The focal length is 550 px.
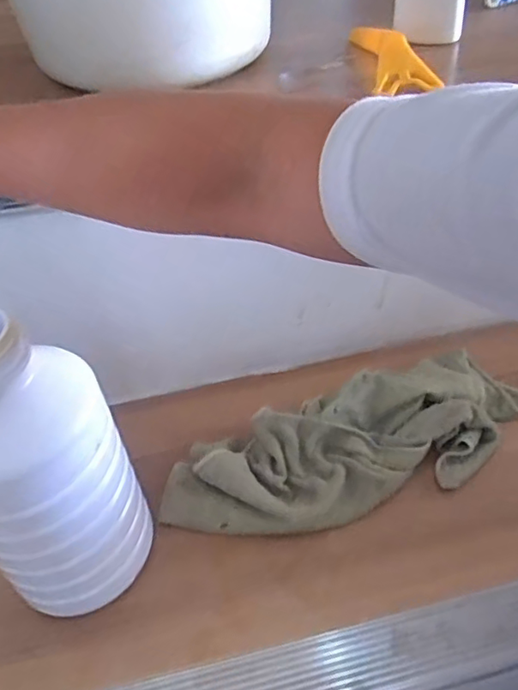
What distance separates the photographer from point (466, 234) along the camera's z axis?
0.665 feet

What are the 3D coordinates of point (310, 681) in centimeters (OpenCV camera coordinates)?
(3.2, 20.0, 35.0)

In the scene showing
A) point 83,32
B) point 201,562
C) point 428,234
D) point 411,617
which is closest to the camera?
point 428,234

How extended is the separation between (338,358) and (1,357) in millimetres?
322

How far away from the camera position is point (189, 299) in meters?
0.463

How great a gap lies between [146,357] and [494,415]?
0.303 meters

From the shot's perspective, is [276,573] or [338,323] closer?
[276,573]

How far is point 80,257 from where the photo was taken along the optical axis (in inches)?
16.51

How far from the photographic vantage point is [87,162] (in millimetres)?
284

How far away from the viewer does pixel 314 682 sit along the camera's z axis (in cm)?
34.9

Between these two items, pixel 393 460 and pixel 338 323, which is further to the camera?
pixel 338 323

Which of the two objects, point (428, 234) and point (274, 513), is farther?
point (274, 513)

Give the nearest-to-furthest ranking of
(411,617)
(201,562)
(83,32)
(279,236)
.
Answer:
(279,236) → (411,617) → (201,562) → (83,32)

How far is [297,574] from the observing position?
393 millimetres

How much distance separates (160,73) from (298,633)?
451 millimetres

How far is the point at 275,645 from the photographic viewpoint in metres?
0.366

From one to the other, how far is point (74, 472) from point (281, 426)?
0.170m

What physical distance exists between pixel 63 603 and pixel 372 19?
29.57 inches

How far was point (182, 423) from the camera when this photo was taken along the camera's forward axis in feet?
1.651

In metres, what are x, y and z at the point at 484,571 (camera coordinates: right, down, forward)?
(0.155, 0.153, 0.383)

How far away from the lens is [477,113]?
203 millimetres

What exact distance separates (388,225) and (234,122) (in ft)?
0.295

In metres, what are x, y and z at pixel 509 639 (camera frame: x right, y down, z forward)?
(0.158, 0.183, 0.354)
